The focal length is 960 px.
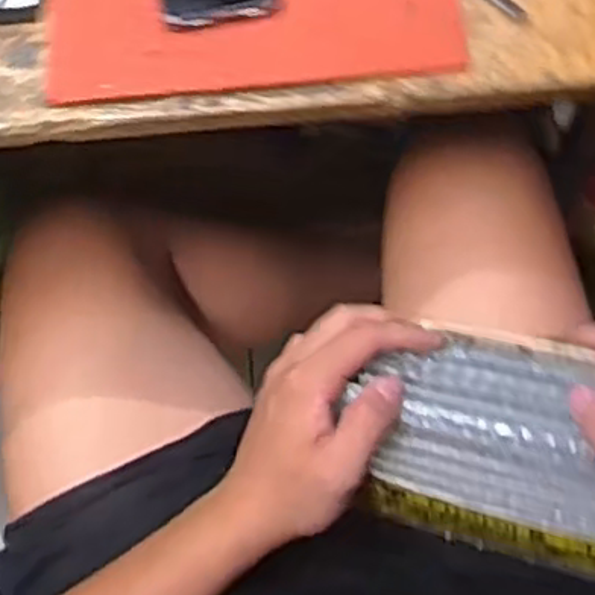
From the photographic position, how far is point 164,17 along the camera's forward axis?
58.7 centimetres

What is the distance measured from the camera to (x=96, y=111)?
1.876ft

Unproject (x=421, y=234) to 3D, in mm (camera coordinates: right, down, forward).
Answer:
(87, -45, 678)

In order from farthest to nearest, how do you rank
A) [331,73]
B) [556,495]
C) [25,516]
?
1. [25,516]
2. [331,73]
3. [556,495]

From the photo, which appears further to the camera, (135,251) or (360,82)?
(135,251)

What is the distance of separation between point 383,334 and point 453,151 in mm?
221

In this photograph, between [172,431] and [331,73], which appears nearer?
[331,73]

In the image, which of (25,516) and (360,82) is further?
(25,516)

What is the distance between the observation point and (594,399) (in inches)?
19.42

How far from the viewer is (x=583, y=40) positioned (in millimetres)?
580

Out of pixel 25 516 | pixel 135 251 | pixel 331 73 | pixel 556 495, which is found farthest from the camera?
pixel 135 251

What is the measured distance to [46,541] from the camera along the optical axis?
631 mm

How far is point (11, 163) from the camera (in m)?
1.05

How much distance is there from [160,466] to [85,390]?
0.08 metres

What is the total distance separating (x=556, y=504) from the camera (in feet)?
1.62

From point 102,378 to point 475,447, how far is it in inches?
11.23

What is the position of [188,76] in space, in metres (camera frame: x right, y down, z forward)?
(-0.066, -0.133, 0.572)

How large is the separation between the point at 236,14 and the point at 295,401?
24.4cm

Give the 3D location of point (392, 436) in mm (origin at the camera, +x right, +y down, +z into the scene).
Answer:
(50, 74, 516)

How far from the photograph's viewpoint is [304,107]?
573 millimetres

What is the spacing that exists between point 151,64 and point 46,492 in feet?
0.97

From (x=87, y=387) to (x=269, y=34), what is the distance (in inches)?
10.92

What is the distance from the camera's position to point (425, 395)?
0.52 m
